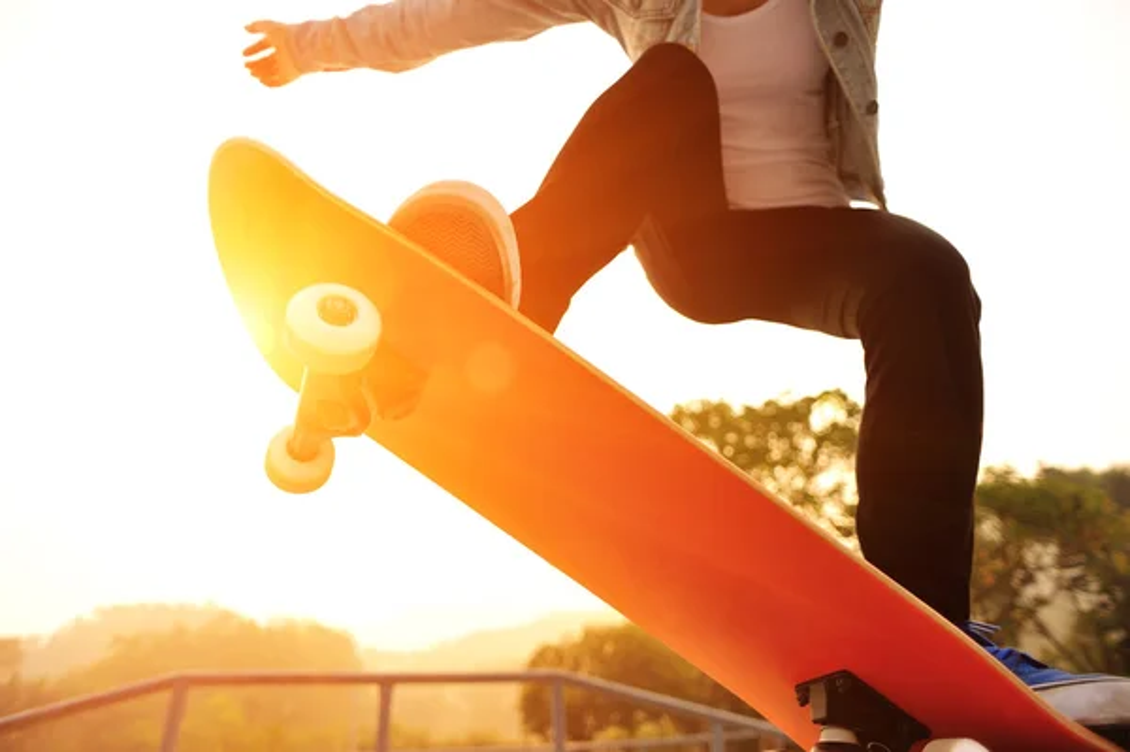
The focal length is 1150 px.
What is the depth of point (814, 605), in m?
1.005
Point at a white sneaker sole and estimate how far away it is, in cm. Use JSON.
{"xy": [484, 217], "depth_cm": 99.1}
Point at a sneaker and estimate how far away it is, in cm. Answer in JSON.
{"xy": [464, 234], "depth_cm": 100.2}
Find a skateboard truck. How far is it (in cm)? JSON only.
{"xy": [324, 383], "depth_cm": 90.9}
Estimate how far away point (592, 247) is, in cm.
114.9
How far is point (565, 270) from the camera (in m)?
1.135
